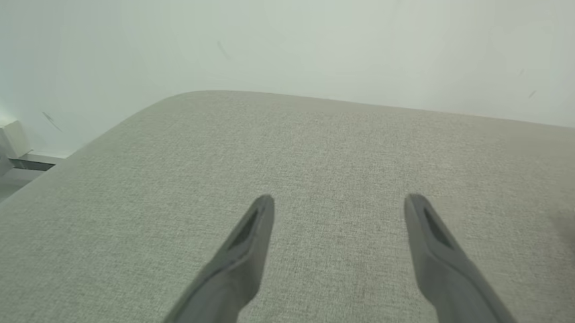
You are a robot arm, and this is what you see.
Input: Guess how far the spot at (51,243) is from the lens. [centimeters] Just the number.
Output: 25.0
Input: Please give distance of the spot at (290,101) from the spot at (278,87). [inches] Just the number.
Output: 8.8
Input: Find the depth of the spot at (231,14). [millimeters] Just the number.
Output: 638
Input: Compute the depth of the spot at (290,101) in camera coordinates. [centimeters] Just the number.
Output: 46.7
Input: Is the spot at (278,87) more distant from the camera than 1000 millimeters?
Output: No.
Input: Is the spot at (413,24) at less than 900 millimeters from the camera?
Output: Yes.
